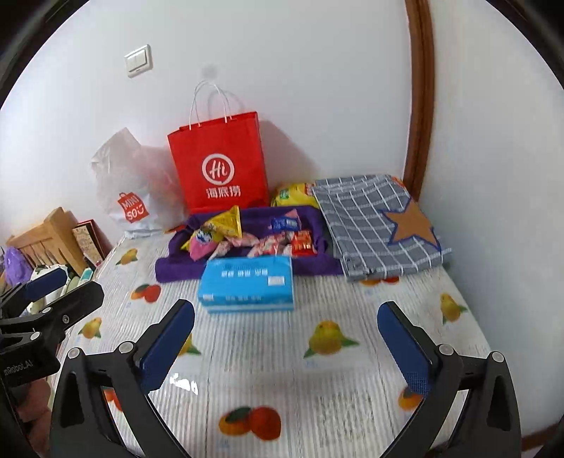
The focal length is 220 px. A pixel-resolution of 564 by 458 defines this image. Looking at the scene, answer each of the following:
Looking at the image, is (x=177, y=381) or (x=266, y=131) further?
(x=266, y=131)

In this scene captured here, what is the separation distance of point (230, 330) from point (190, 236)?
0.939 feet

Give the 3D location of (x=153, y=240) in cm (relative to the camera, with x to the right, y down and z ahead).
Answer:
(-38.3, 0.3, 54.0)

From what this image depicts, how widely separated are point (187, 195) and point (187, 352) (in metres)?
0.411

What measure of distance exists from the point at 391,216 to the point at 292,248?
0.274 m

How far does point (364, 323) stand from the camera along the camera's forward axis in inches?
12.54

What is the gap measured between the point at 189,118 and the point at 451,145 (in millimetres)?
717

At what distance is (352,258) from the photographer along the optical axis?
38.4 centimetres

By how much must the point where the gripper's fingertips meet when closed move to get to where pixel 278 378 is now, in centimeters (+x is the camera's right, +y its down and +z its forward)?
(-1.2, 15.4, 12.7)

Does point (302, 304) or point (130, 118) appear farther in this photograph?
point (130, 118)

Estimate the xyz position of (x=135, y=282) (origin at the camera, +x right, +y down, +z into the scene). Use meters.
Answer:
(-0.356, 0.100, 0.415)

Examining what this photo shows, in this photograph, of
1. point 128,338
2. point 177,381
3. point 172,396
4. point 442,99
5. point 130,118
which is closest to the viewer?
point 172,396

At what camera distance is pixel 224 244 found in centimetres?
45.4

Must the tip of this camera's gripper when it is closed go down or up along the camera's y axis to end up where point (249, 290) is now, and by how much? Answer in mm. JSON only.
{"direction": "down", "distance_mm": 41}

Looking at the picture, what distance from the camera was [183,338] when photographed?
9.0 cm

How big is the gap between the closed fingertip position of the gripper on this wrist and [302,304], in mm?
245

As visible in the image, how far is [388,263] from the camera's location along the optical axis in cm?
38.1

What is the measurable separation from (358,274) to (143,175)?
0.552 metres

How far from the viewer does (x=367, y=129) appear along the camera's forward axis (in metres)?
0.547

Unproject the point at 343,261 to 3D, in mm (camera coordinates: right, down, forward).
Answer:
(105, 39, 389)

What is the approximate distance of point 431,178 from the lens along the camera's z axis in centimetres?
53.8

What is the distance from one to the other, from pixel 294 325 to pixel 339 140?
50.7 cm

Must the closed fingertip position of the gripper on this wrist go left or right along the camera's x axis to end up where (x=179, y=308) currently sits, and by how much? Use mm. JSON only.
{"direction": "left", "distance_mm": 54}

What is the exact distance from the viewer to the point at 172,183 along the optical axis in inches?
21.92

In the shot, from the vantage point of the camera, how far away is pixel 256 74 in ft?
1.431

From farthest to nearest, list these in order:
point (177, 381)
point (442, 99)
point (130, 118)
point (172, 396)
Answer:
1. point (130, 118)
2. point (442, 99)
3. point (177, 381)
4. point (172, 396)

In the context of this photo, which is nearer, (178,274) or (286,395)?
(286,395)
